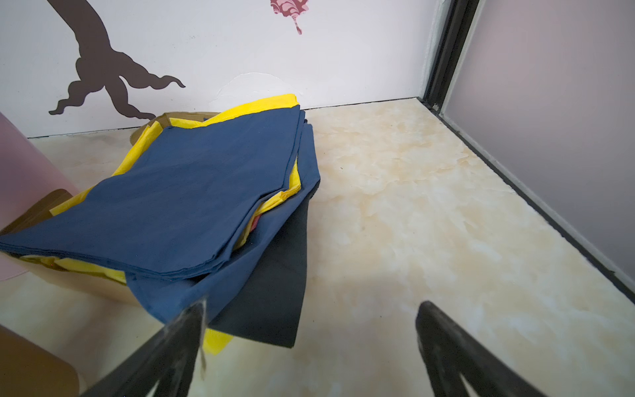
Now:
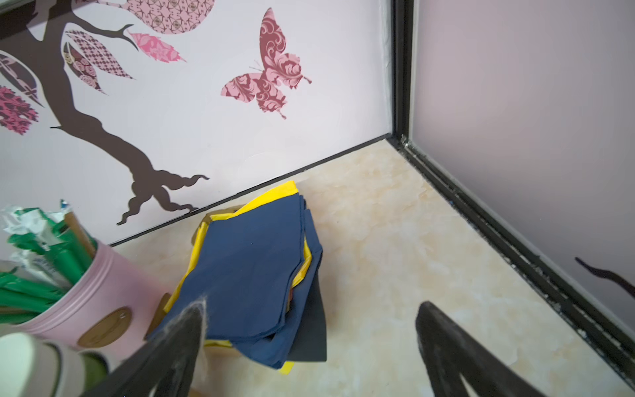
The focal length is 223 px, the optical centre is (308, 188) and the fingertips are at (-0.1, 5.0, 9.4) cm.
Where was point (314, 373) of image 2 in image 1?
[265, 364]
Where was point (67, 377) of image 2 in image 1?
out of view
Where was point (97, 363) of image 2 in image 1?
out of view
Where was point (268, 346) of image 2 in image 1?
[186, 294]
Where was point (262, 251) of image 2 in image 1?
[228, 169]
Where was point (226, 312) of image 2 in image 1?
[142, 229]
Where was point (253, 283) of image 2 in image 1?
[199, 203]
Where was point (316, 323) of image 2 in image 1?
[288, 278]
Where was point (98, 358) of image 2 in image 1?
out of view
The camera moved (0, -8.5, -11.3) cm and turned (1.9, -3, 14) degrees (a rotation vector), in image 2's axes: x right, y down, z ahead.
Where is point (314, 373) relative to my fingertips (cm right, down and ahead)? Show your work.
In image 1: (265, 364)
Lens distortion: small
Without the rotation = (265, 364) rotated by (-1.9, 3, -14) degrees = (322, 380)
Parallax in x = 322 - 314 = 8 px, too small to triangulate
Depth by eye ~ 26.3 cm
Right of the camera ~ 0.7 cm
Down from the camera ~ 20.5 cm
Offset = (right, down, depth) - fingertips = (0.7, 20.5, 26.3) - (-0.1, 5.0, 9.4) = (0.8, 15.5, 16.9) cm
Between the fingers? no
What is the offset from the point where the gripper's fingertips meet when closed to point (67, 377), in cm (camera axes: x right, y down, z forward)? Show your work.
In image 1: out of view, so can't triangulate
Depth by eye ~ 13.1 cm
Right of the camera ~ -14.2 cm
Down from the camera ~ 10.5 cm
Offset = (right, down, depth) - fingertips = (-14.2, 10.5, 13.1) - (-0.1, 5.0, 9.4) = (-14.1, 5.5, 3.7) cm
Between the fingers? no
